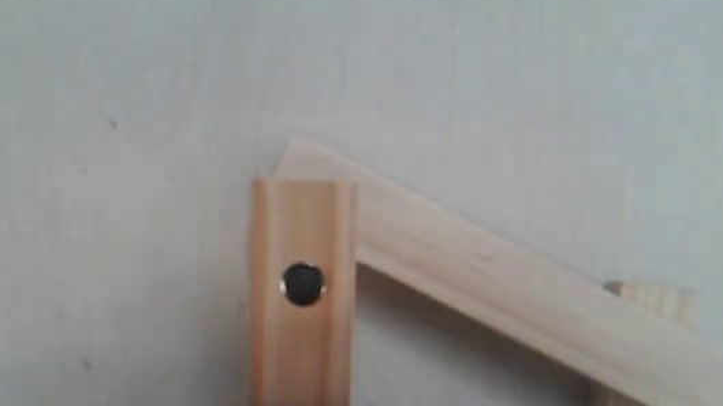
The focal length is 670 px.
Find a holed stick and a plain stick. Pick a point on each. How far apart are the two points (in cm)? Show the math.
Holed stick: pixel (301, 372), depth: about 10.2 cm
Plain stick: pixel (510, 298), depth: about 14.4 cm
Difference across the image: about 4.6 cm
Depth difference = 14.4 - 10.2 = 4.2 cm
Total distance = sqrt(difference across the image^2 + depth difference^2) = sqrt(4.6^2 + 4.2^2) = 6.2 cm
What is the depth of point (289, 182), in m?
0.099
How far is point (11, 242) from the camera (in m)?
0.133
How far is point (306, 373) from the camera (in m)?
0.102
